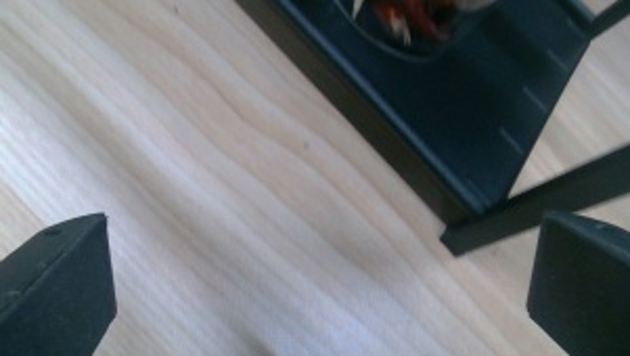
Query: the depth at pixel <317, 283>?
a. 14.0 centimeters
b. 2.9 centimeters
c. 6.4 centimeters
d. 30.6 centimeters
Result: a.
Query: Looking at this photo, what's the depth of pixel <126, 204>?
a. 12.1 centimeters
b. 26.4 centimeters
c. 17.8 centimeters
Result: a.
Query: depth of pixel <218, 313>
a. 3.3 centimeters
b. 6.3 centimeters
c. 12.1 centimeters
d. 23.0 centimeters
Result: c.
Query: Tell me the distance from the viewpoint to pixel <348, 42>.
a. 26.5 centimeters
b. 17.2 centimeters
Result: b.
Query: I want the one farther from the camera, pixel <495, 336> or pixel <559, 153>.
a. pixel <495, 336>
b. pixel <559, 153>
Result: b.
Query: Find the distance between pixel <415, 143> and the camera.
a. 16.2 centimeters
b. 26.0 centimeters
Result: a.
